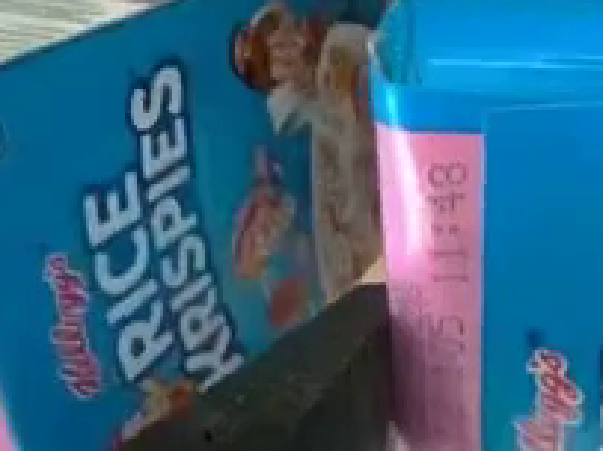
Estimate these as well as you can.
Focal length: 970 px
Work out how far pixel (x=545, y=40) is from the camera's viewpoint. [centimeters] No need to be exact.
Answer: 8 cm
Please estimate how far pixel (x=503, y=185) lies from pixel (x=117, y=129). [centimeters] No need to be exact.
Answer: 7 cm
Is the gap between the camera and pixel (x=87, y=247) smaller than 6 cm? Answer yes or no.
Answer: No
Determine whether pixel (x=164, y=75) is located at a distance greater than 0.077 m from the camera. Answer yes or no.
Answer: Yes
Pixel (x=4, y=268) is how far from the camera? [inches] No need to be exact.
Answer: 5 in
